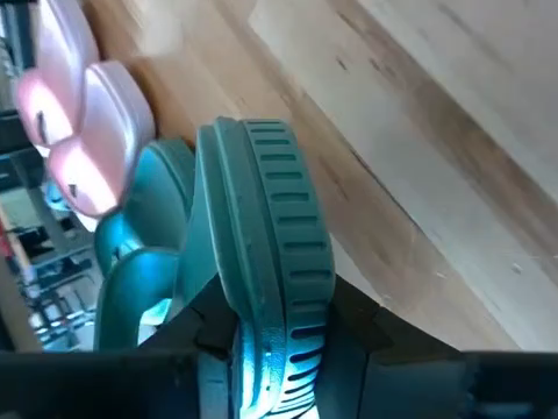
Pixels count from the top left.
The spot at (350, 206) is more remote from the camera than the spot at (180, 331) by 12 centimeters.
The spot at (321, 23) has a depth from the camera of 16 centimeters.
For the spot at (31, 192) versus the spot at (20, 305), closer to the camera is the spot at (20, 305).
